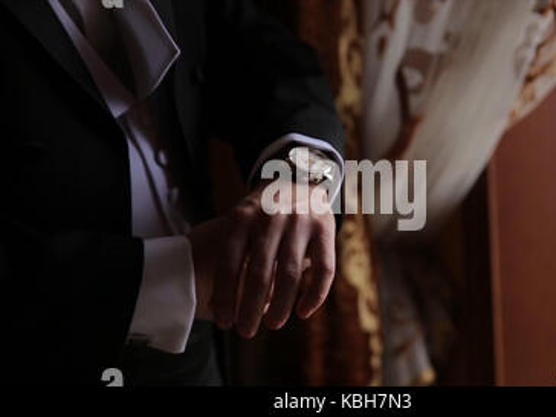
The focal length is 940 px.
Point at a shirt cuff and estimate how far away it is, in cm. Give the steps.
Position in the image: (165, 295)
Edges: (162, 350), (170, 237)
Apparent span = sqrt((170 - 162)**2 + (350 - 237)**2) = 113 px
Actual span ~ 9.0 cm
Distance from the camera = focal length * actual span / apparent span = 940 * 9.0 / 113 = 74.9 cm
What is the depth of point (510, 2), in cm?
110.3
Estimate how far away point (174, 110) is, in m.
0.839
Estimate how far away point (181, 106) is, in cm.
83.6
